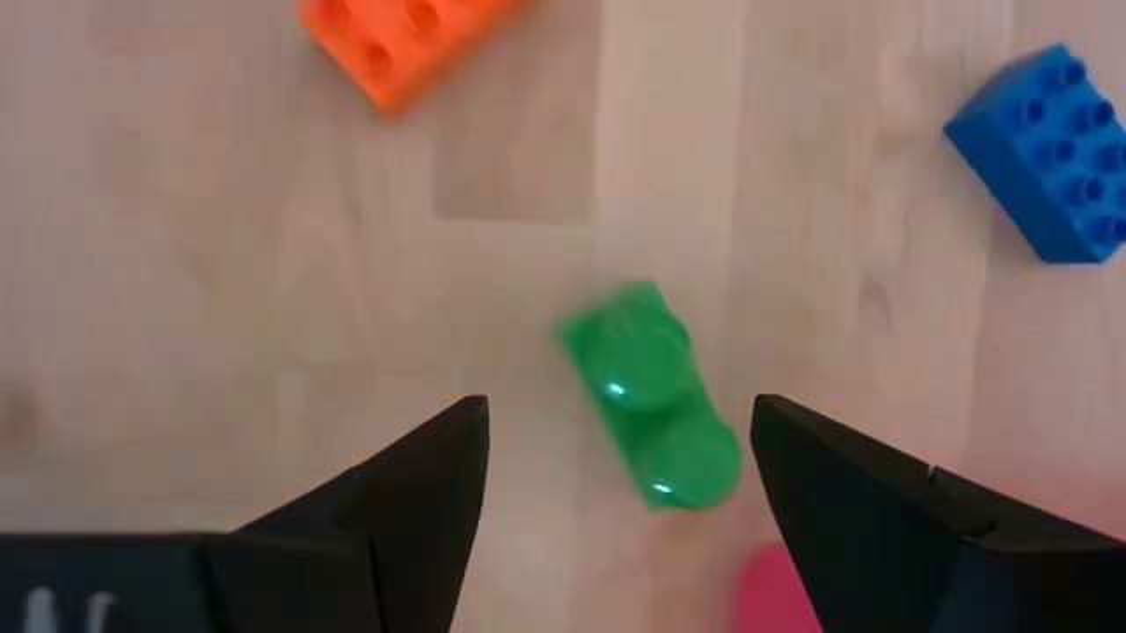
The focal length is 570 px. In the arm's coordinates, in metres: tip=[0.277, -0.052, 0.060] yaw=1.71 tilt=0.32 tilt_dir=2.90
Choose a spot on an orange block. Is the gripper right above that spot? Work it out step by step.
Orange block: pixel (409, 36)
Going straight down, the gripper lands at: (585, 378)
Error right in the picture ≈ -0.045 m
Error up in the picture ≈ 0.089 m
Picture right, in the arm's axes = (cos(yaw), sin(yaw)) = (cos(1.71), sin(1.71)) = (-0.139, 0.990)
Picture up, in the arm's axes = (-sin(yaw), cos(yaw)) = (-0.990, -0.139)
Move = error right × picture right + error up × picture up = -0.045 × (-0.139, 0.990) + 0.089 × (-0.990, -0.139) = (-0.082, -0.057) m
Goal = tip + move = (0.277, -0.052) + (-0.082, -0.057) = (0.195, -0.109) m
Length of the move = √((-0.082)² + (-0.057)²) = 0.100 m
Lined up (within 0.02 m)? 0.100 ≥ 0.02, so no
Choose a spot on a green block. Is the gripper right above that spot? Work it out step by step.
Green block: pixel (646, 417)
Going straight down, the gripper lands at: (585, 378)
Error right in the picture ≈ 0.016 m
Error up in the picture ≈ -0.010 m
Picture right, in the arm's axes = (cos(yaw), sin(yaw)) = (cos(1.71), sin(1.71)) = (-0.139, 0.990)
Picture up, in the arm's axes = (-sin(yaw), cos(yaw)) = (-0.990, -0.139)
Move = error right × picture right + error up × picture up = 0.016 × (-0.139, 0.990) + (-0.010) × (-0.990, -0.139) = (0.008, 0.017) m
Goal = tip + move = (0.277, -0.052) + (0.008, 0.017) = (0.285, -0.035) m
Length of the move = √(0.008² + 0.017²) = 0.019 m
Lined up (within 0.02 m)? 0.019 < 0.02, so yes
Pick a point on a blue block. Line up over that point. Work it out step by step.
Blue block: pixel (1051, 150)
Going straight down, the gripper lands at: (585, 378)
Error right in the picture ≈ 0.145 m
Error up in the picture ≈ 0.067 m
Picture right, in the arm's axes = (cos(yaw), sin(yaw)) = (cos(1.71), sin(1.71)) = (-0.139, 0.990)
Picture up, in the arm's axes = (-sin(yaw), cos(yaw)) = (-0.990, -0.139)
Move = error right × picture right + error up × picture up = 0.145 × (-0.139, 0.990) + 0.067 × (-0.990, -0.139) = (-0.086, 0.134) m
Goal = tip + move = (0.277, -0.052) + (-0.086, 0.134) = (0.191, 0.082) m
Length of the move = √((-0.086)² + 0.134²) = 0.159 m
Lined up already (within 0.02 m)? 0.159 ≥ 0.02, so no
